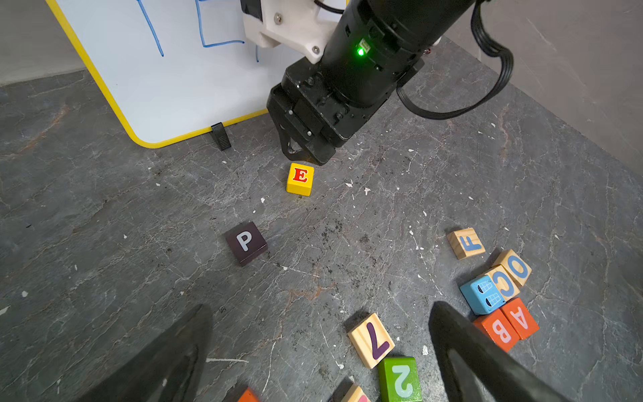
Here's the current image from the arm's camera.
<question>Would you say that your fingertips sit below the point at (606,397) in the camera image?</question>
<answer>No.</answer>
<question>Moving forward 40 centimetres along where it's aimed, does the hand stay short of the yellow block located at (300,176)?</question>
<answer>No.</answer>
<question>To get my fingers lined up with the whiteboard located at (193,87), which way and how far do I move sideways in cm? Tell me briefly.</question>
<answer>14.0 centimetres left, approximately.</answer>
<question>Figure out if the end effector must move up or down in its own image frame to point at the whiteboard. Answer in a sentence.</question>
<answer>It has to go up to point at the whiteboard.</answer>
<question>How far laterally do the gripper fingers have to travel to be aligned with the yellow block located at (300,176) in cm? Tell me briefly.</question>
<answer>Something like 2.4 centimetres left.</answer>
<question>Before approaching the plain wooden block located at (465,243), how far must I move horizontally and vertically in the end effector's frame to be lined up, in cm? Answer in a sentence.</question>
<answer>Aligning the claw with the plain wooden block located at (465,243) in the gripper's own frame takes 17.1 centimetres right and 8.2 centimetres down.</answer>
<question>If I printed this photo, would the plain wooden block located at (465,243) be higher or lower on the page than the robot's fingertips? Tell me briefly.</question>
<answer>The plain wooden block located at (465,243) is higher in the photo.</answer>
